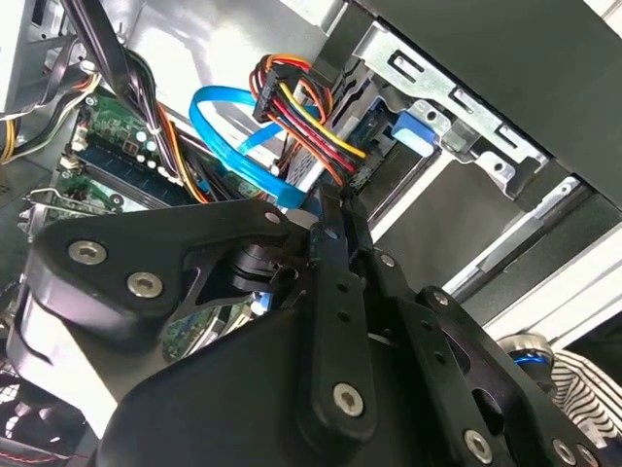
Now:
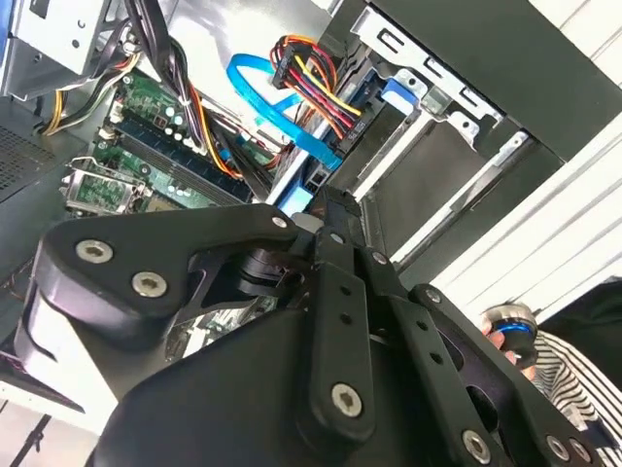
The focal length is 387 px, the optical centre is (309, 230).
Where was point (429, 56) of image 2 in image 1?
[456, 86]
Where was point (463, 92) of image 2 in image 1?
[499, 131]
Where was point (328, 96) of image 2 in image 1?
[321, 133]
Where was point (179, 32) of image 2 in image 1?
[149, 45]
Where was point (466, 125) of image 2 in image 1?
[498, 167]
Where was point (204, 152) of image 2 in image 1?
[181, 183]
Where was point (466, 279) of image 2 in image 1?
hidden
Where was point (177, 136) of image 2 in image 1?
[150, 164]
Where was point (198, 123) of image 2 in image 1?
[171, 153]
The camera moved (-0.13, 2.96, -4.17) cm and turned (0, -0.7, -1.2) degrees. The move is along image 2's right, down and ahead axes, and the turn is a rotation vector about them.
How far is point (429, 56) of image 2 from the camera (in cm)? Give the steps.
Same point in image 1: (456, 86)
Lens distortion: small
Without the rotation = (456, 86) rotated by (0, 0.7, 1.2) degrees = (464, 88)
Parallax in x = 464 - 429 = 35 px
Pixels from centre = 464 - 309 = 155 px
Depth = (focal length * move right - pixels from centre * move ahead) / parallax = (387 * (-0.13) - 155 * (-4.17)) / 35 = (-50.31 - (-646.35)) / 35 = 596.04 / 35 = 17.0 cm
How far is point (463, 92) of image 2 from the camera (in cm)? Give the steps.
Same point in image 1: (499, 131)
Lens distortion: small
Without the rotation = (499, 131) rotated by (0, 0.7, 1.2) degrees = (507, 134)
Parallax in x = 507 - 463 = 44 px
Pixels from centre = 507 - 309 = 198 px
Depth = (focal length * move right - pixels from centre * move ahead) / parallax = (387 * (-0.13) - 198 * (-4.17)) / 44 = (-50.31 - (-825.66)) / 44 = 775.35 / 44 = 17.6 cm
